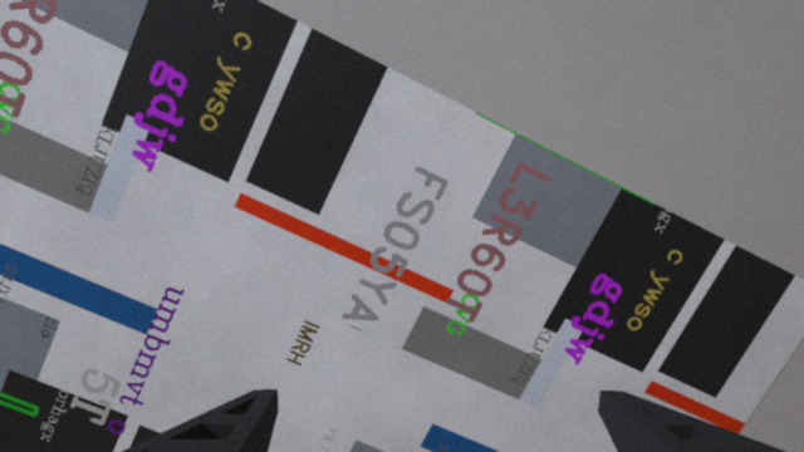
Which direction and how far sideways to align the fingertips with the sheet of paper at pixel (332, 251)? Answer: 2.4 cm to the left.
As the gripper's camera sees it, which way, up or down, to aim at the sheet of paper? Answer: Up.
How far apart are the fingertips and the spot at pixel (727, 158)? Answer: Roughly 10.6 cm.
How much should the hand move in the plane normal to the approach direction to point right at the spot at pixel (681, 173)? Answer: 7.0 cm to the right and 3.3 cm up.
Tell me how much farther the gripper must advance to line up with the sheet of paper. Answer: Roughly 5.4 cm.
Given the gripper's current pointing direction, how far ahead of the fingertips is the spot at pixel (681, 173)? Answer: Roughly 5.6 cm.
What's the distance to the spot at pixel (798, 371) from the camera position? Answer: Roughly 15.7 cm.
